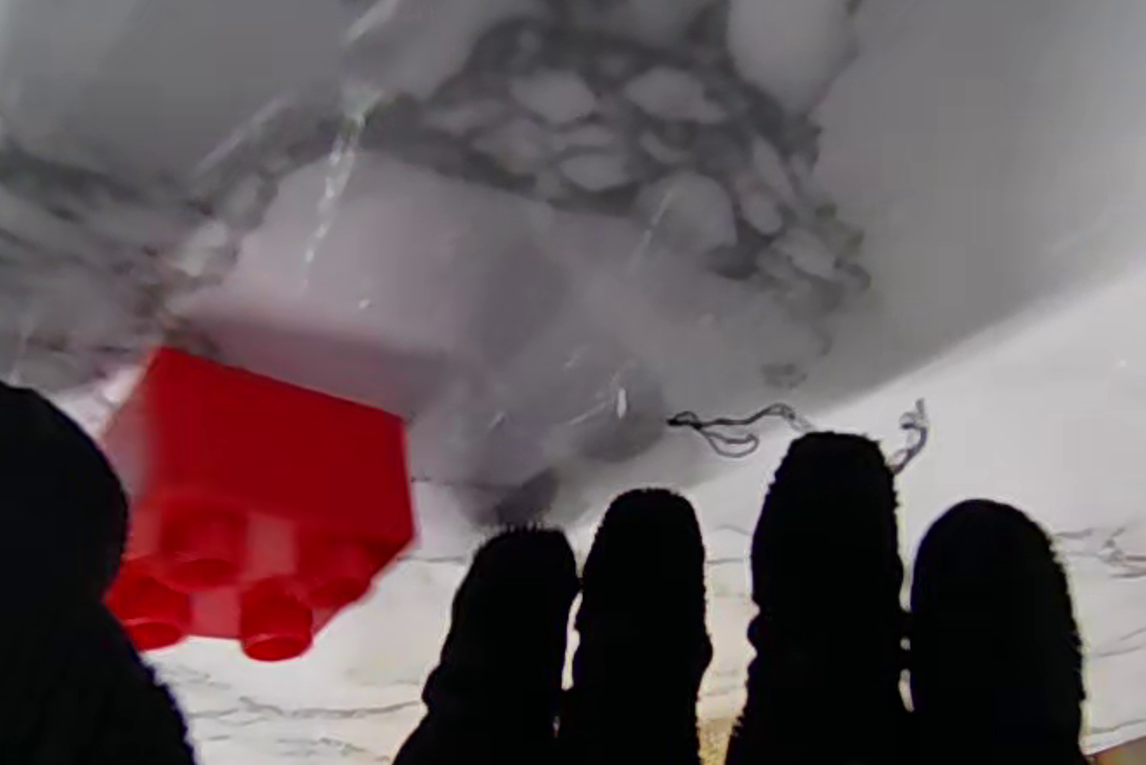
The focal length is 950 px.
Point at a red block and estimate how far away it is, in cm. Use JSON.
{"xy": [262, 465], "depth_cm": 10.4}
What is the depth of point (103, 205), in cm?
8.8
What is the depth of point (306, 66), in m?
0.081
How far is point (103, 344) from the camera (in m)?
0.103
